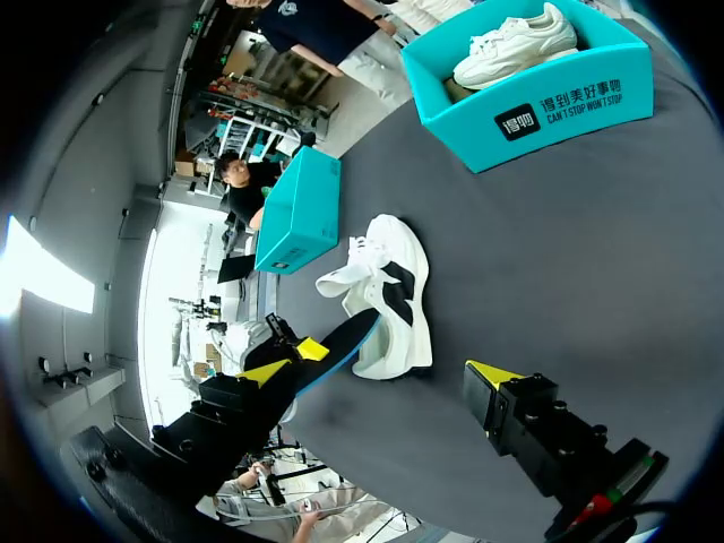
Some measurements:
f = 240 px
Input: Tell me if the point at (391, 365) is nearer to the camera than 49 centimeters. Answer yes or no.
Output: Yes
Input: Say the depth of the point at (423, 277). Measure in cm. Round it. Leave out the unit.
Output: 39
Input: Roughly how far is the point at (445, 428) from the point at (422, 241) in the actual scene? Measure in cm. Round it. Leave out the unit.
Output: 32
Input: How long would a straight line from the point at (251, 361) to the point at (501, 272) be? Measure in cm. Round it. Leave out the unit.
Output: 39
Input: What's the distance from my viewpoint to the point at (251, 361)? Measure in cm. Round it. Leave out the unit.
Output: 32
